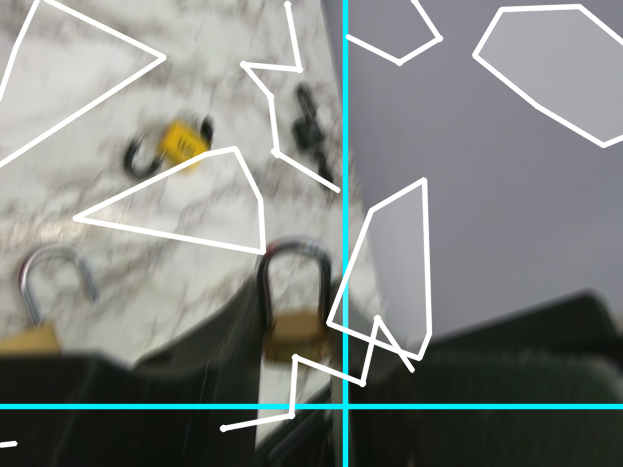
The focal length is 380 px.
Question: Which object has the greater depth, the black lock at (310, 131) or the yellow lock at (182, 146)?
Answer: I think the black lock.

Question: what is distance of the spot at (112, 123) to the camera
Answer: Around 38.1cm.

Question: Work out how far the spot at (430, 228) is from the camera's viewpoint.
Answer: Roughly 73.0cm.

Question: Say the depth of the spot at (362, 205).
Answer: It's 79.9cm away.

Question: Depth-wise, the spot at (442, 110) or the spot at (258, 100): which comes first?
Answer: Pretty sure it's the spot at (258, 100).

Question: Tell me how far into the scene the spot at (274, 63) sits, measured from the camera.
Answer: I'd estimate 59.1cm.

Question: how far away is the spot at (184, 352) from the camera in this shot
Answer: Somewhere near 7.7cm.

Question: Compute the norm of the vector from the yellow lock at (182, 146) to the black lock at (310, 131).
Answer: Straight line: 24.5cm.

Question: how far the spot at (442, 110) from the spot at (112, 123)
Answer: 53.6cm or so.

